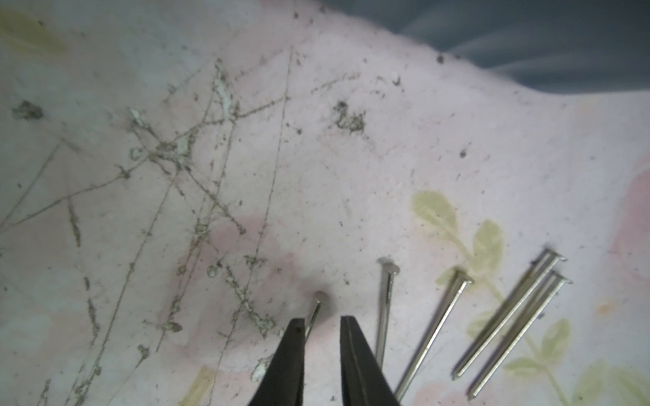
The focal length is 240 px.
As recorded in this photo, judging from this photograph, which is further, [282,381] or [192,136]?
[192,136]

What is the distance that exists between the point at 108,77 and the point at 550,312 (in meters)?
0.207

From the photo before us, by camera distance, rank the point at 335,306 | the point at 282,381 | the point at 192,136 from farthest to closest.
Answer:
the point at 335,306
the point at 192,136
the point at 282,381

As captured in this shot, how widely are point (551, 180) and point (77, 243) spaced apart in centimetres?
19.4

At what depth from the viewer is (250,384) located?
0.373 feet

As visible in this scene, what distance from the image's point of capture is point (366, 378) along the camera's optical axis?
0.066 m

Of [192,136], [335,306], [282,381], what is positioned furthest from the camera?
[335,306]

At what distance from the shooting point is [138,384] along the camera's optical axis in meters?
0.109

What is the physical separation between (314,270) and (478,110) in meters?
0.088

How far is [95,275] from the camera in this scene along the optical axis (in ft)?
0.313

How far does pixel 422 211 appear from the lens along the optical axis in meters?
0.099

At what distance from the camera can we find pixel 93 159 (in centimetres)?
8.5

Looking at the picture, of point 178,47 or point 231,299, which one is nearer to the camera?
point 178,47

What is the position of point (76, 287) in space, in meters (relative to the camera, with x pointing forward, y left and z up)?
(0.096, 0.101, -0.032)

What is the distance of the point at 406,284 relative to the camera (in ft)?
0.350

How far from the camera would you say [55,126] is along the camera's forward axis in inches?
3.21

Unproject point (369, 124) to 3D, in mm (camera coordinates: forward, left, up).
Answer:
(89, -17, 28)

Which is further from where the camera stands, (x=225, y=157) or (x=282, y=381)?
(x=225, y=157)

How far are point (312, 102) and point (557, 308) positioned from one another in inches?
5.77

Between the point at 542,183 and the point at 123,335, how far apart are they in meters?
0.189

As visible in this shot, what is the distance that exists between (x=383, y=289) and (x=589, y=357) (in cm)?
12.0

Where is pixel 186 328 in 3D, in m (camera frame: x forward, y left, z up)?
(0.104, 0.061, -0.052)

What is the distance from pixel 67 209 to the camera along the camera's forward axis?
8.8 centimetres
